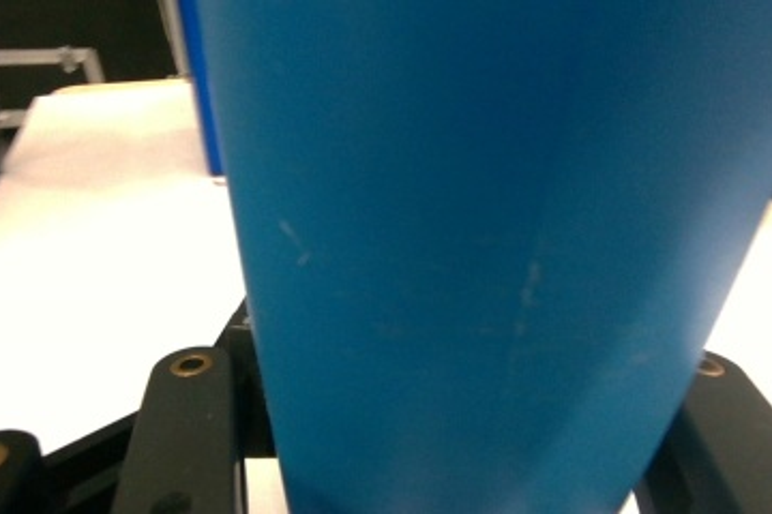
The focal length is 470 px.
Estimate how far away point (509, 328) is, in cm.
4.6
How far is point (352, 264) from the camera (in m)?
0.045
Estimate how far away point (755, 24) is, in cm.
3.3
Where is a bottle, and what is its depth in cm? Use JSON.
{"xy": [498, 215], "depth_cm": 4.0}
